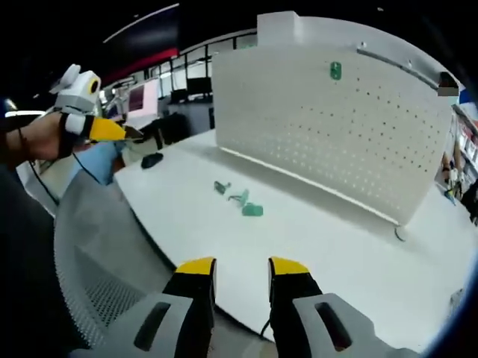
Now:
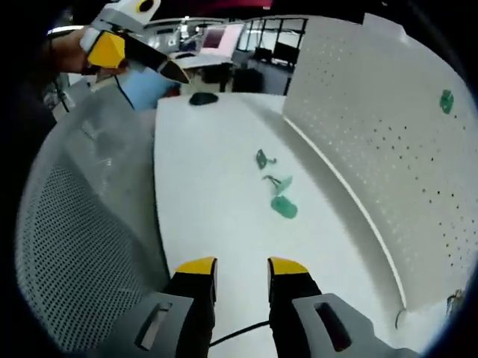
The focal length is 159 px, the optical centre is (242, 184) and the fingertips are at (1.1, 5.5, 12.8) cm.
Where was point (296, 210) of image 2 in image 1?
[261, 208]
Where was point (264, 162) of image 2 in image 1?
[223, 188]
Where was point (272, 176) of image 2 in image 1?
[233, 195]
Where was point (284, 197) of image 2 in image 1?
[249, 203]
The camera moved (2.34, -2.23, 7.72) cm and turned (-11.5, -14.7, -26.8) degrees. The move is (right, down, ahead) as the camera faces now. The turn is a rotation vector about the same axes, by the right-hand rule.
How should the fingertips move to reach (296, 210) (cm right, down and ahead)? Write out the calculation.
Match in image 1: (261, 208)
Lens distortion: small
Corrected for the turn = (261, 208) rotated by (11.5, 14.7, 26.8) degrees = (296, 193)
Disparity in y = 193 - 210 = -17 px
Pixels from centre = 193 - 184 = 9 px
Depth = (focal length * move down - pixels from centre * move ahead) / disparity = (159 * (-2.23) - 9 * 7.72) / (-17) = (-354.57 - 69.48) / (-17) = -424.05 / (-17) = 24.9 cm
Right of the camera ≈ 8.9 cm
Down from the camera ≈ 4.3 cm
Offset = (right, down, depth) - fingertips = (8.9, 4.3, 24.9) - (1.1, 5.5, 12.8) = (7.8, -1.2, 12.1) cm
Between the fingers? no
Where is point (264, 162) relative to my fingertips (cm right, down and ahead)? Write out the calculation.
Match in image 1: (223, 188)
Lens distortion: small
Corrected for the turn = (223, 188) rotated by (11.5, 14.7, 26.8) degrees = (270, 157)
Disparity in x = 270 - 264 = 6 px, too small to triangulate
Depth ≈ 29.6 cm
Right of the camera ≈ 4.2 cm
Down from the camera ≈ -4.3 cm
Offset = (right, down, depth) - fingertips = (4.2, -4.3, 29.6) - (1.1, 5.5, 12.8) = (3.1, -9.8, 16.8) cm
Between the fingers? no
